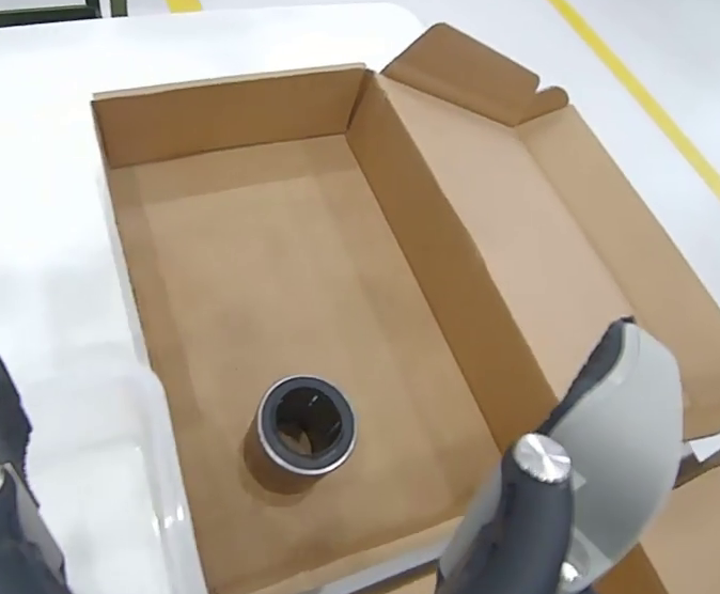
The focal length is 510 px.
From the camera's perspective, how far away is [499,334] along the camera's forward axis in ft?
1.083

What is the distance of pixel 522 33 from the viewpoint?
1.737 m

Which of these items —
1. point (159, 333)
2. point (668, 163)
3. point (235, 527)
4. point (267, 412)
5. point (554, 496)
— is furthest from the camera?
point (668, 163)

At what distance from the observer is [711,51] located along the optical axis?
2051 millimetres

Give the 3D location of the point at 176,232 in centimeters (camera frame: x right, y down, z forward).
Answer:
(-13.6, -4.8, 35.7)

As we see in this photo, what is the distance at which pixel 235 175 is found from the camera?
39.4 centimetres

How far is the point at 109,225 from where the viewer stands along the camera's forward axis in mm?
334

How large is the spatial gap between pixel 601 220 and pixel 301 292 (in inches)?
11.46

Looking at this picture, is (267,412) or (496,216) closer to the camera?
(267,412)

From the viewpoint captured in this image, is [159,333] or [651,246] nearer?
[159,333]

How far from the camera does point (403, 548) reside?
0.238 m

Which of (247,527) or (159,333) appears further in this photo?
(159,333)

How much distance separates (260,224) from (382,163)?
0.108m

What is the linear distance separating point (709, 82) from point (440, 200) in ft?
6.800

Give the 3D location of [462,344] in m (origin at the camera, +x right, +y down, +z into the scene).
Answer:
(0.066, 0.031, 0.360)

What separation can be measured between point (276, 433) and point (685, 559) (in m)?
0.229

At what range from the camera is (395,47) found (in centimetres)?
52.0

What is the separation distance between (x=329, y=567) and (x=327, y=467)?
1.75 inches

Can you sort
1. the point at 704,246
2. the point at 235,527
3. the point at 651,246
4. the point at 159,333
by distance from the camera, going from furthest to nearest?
the point at 704,246
the point at 651,246
the point at 159,333
the point at 235,527

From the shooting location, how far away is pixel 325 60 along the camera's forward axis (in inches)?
19.12

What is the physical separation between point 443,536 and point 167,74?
419mm

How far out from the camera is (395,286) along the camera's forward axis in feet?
1.262

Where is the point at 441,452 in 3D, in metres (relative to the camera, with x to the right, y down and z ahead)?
(0.049, 0.099, 0.334)
